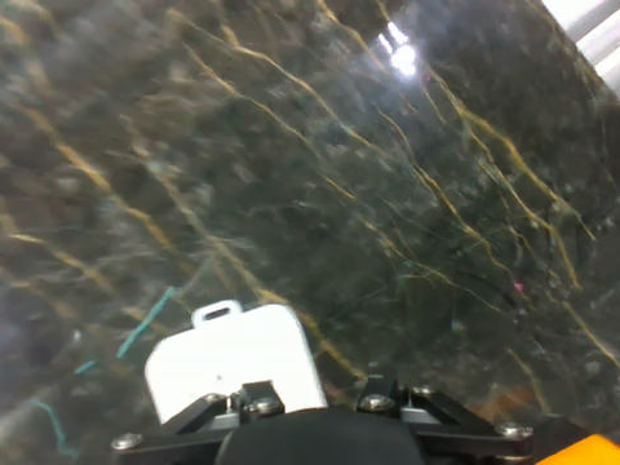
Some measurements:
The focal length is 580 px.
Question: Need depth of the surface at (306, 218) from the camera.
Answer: 310 mm.

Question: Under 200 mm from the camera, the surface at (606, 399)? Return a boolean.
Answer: False

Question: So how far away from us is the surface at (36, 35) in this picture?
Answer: 294 mm.

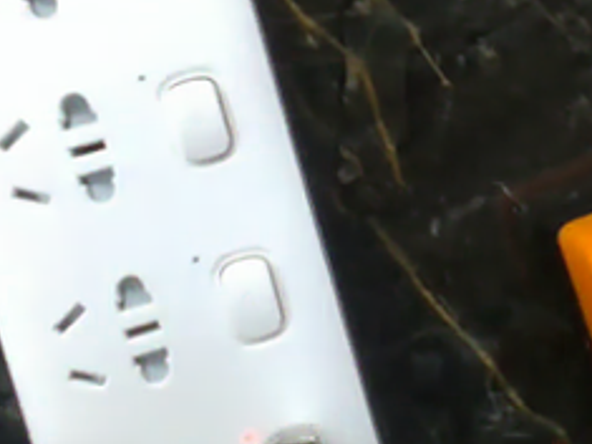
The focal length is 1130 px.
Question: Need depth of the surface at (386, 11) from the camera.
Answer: 283 mm.

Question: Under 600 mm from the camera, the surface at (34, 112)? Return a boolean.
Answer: True

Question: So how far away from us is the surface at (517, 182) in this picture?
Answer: 287 mm.

